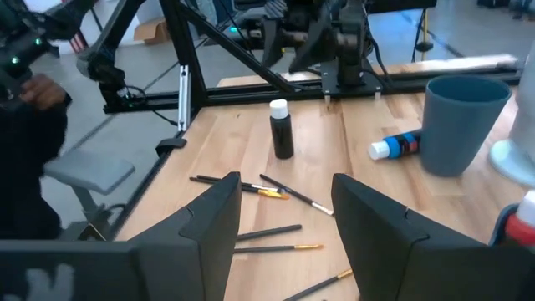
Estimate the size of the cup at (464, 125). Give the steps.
Actual size ≈ 13.2 cm
Opposite edges: (458, 175), (471, 75)
Size in the image = √((471 - 458)² + (175 - 75)²) = 101 px
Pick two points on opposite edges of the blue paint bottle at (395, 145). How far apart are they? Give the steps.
Actual size ≈ 3.4 cm
Opposite edges: (393, 135), (398, 157)
Size in the image = √((398 - 393)² + (157 - 135)²) = 23 px
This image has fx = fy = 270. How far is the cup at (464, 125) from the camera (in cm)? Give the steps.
Distance = focal length · actual size / size in the image = 270 · 13.2 / 101 = 35.3 cm
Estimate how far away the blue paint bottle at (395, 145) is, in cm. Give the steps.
Distance = focal length · actual size / size in the image = 270 · 3.4 / 23 = 39.9 cm
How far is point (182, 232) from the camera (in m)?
0.061
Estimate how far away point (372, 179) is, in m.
0.397
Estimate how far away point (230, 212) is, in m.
0.083
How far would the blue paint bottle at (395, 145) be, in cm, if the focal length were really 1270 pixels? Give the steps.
Distance = focal length · actual size / size in the image = 1270 · 3.4 / 23 = 187.7 cm
